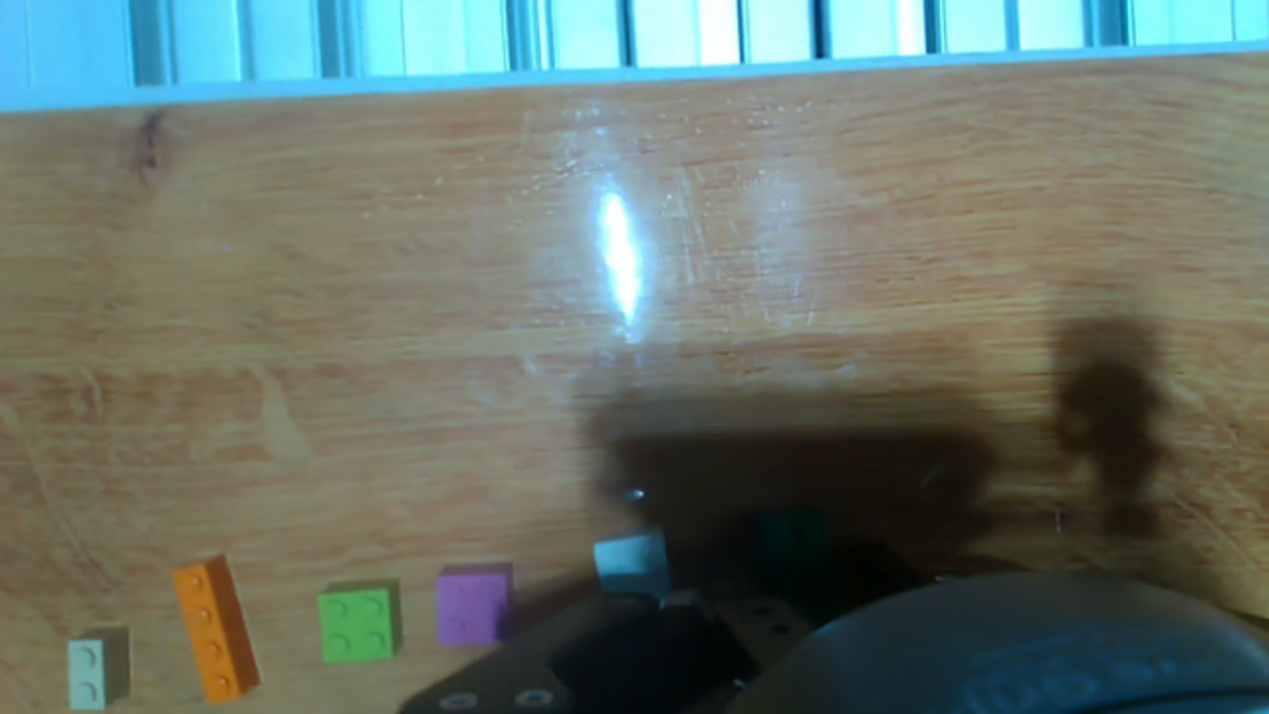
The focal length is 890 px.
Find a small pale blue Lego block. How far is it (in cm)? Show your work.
Pixel: (633, 562)
Edge pixels: (599, 575), (665, 562)
Apparent size = sqrt((665 - 599)^2 + (575 - 562)^2) = 67 px
Physical size ≈ 1.5 cm
Distance from the camera = focal length * physical size / apparent size = 890 * 1.5 / 67 = 19.9 cm
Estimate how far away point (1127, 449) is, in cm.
21.4
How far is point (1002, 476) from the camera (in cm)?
21.5
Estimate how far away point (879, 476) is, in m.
0.215
